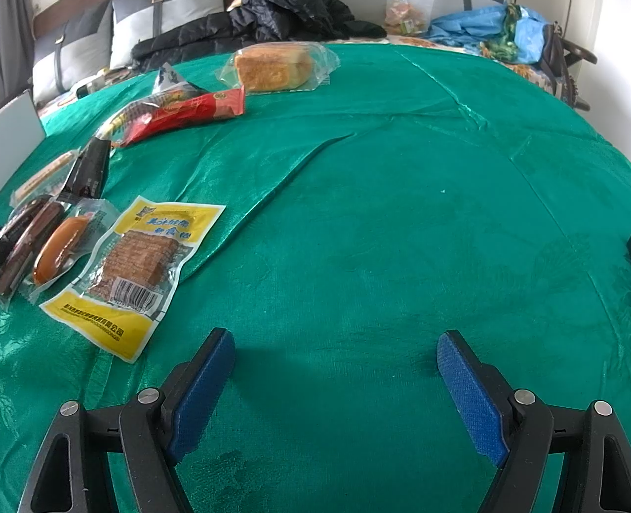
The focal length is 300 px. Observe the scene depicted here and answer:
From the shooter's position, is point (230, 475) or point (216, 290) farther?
point (216, 290)

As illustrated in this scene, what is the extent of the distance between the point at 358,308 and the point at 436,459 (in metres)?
0.072

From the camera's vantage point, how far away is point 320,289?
137 mm

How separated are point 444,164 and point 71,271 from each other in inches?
10.13

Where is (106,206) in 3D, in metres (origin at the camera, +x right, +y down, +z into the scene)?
(-0.149, -0.035, 0.178)

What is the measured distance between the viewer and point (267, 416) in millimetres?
102

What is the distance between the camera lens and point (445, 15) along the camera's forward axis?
0.890m

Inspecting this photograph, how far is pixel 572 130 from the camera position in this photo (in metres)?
0.250

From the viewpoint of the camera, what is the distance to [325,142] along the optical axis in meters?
0.214

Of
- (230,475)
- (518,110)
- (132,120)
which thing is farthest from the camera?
(518,110)

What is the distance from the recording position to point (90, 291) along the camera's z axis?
0.423 feet

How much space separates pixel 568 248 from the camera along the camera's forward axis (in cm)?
14.2

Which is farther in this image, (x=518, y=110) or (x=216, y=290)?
(x=518, y=110)

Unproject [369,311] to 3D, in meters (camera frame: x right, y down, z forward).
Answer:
(0.023, 0.024, 0.128)

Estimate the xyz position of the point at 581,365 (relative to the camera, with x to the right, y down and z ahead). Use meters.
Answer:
(0.127, 0.054, 0.097)

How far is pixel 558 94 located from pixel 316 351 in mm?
1275

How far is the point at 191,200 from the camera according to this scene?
18.2 cm

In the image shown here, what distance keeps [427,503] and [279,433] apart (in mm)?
61

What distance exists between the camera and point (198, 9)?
2.861 feet

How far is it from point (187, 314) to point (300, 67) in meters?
0.268

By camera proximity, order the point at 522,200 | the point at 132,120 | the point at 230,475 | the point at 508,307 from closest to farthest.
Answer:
the point at 230,475
the point at 508,307
the point at 522,200
the point at 132,120

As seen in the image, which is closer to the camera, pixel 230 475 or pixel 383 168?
pixel 230 475

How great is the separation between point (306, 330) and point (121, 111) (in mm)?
243
